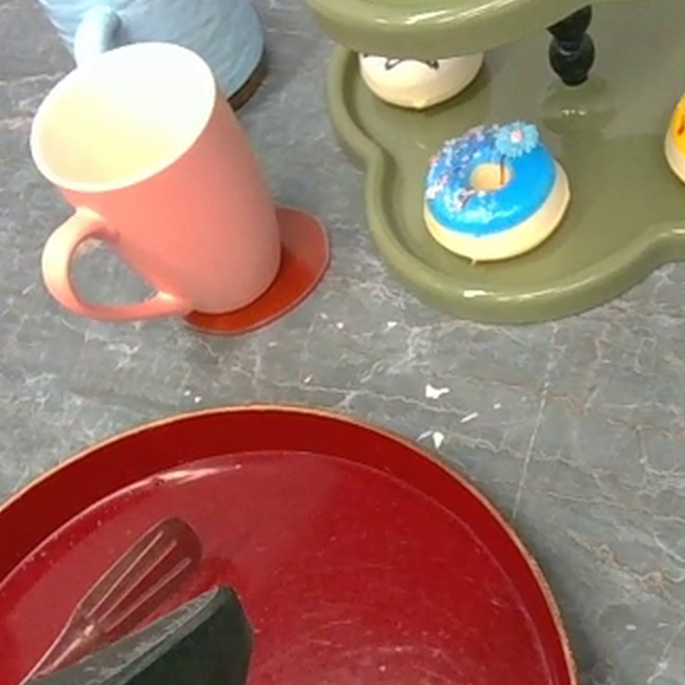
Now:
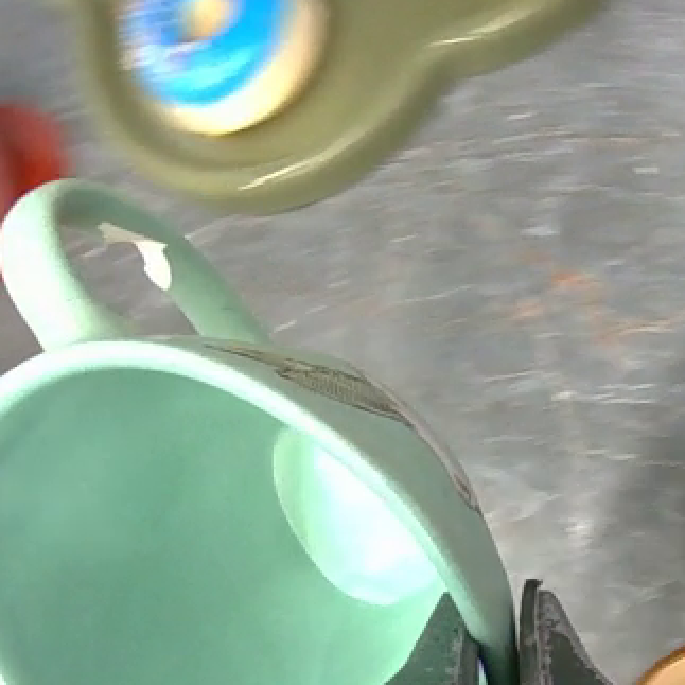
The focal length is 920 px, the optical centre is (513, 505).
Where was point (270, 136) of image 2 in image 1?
[507, 270]
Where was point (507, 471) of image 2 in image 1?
[670, 544]
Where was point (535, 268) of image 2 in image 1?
out of view
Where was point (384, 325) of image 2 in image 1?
[580, 420]
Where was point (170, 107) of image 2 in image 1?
[446, 231]
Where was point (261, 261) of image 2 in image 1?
[483, 357]
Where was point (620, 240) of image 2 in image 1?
out of view
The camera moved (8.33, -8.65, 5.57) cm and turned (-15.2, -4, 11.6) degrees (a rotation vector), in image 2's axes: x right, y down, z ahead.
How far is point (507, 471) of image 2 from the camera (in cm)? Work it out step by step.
In image 1: (670, 544)
Lens distortion: small
Without the rotation = (670, 544) rotated by (15.2, 4, -11.6) degrees = (722, 256)
Parallax in x = 722 − 507 = 215 px
Pixels from centre = 722 − 513 = 209 px
Depth = (focal length × move right − pixels from centre × move ahead) / parallax = (920 × 8.33 − 209 × 5.57) / 215 = (7663.6 − 1164.13) / 215 = 6499.47 / 215 = 30.2 cm
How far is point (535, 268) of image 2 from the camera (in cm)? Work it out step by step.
In image 1: out of view, so can't triangulate
Depth by eye ≈ 30.9 cm
